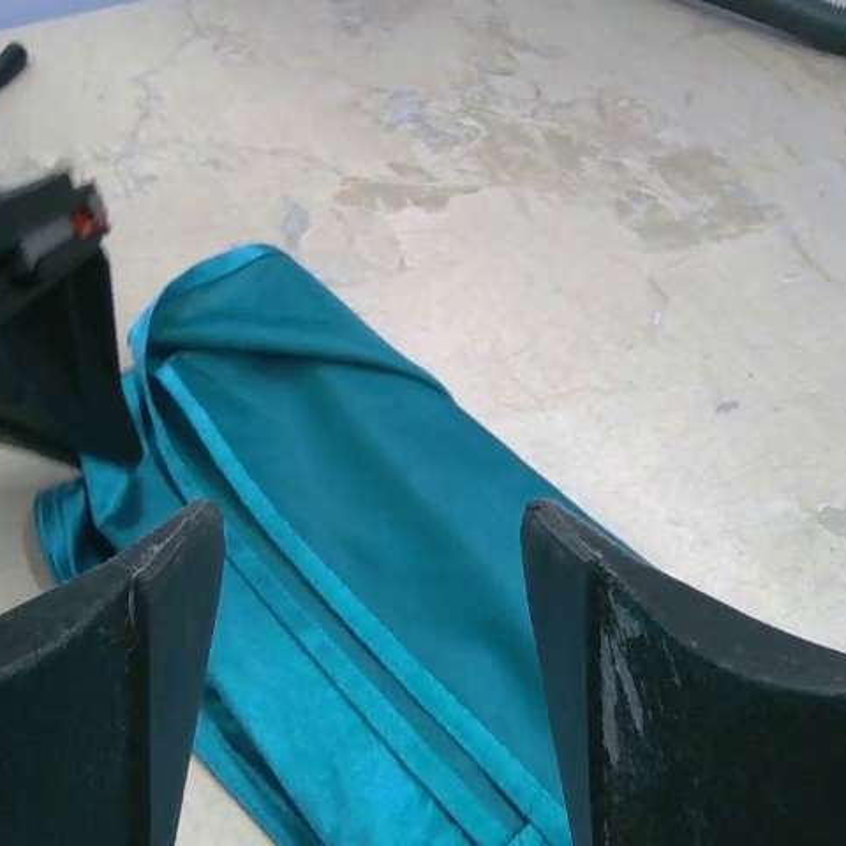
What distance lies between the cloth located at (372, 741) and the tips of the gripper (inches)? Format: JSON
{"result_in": 4.2}
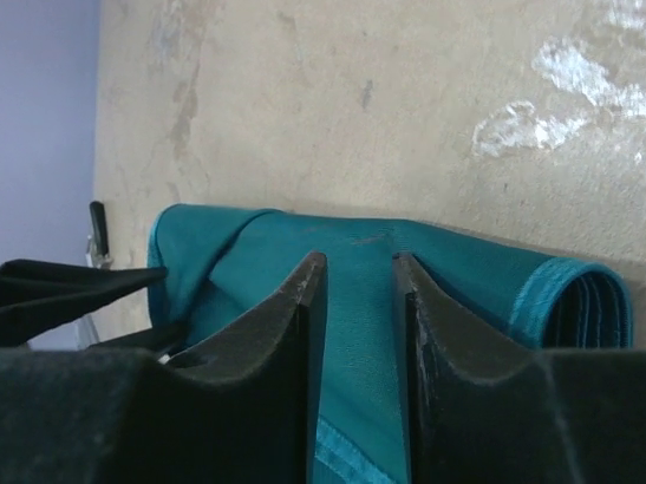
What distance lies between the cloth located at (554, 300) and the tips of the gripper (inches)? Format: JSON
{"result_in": 2.4}
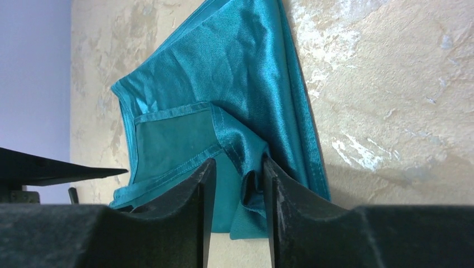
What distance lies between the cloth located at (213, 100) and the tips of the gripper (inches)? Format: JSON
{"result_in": 2.5}
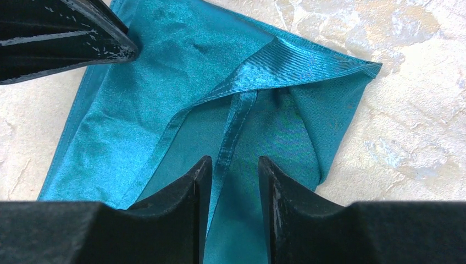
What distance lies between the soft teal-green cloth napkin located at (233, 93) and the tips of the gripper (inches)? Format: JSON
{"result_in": 1.7}
